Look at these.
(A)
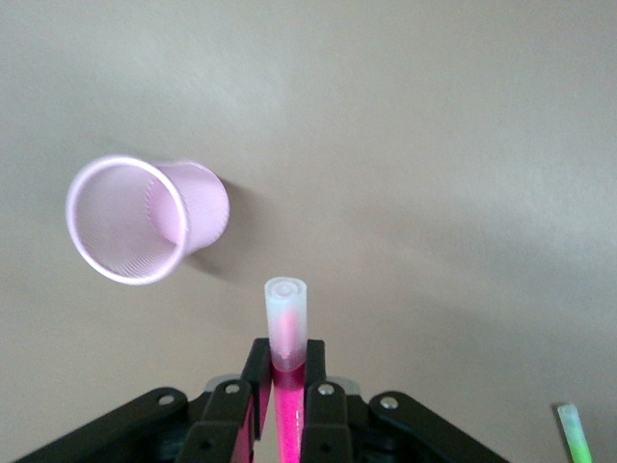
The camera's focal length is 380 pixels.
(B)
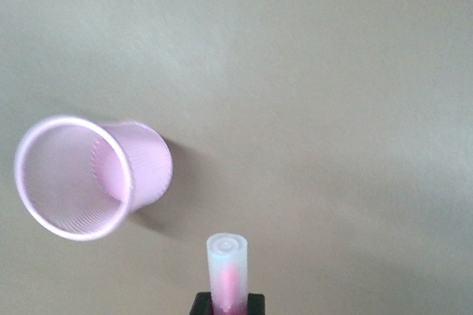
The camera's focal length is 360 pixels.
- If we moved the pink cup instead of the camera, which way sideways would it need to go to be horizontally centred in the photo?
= right
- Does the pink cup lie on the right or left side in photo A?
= left
